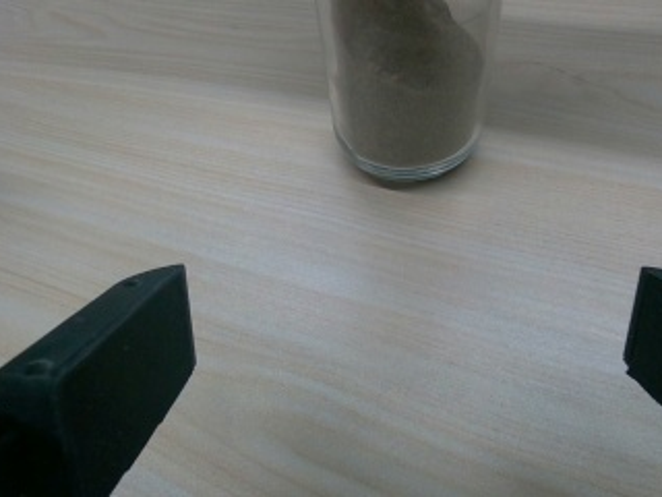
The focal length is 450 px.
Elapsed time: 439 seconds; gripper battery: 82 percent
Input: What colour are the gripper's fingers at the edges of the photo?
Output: The gripper's fingers are black.
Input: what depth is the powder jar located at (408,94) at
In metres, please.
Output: 0.139 m
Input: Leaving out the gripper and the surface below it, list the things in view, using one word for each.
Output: Jar
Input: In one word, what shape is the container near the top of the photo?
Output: Cylindrical
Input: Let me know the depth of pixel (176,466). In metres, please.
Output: 0.116 m
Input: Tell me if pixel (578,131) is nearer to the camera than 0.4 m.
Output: yes
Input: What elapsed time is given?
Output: The elapsed time given is 439 seconds.
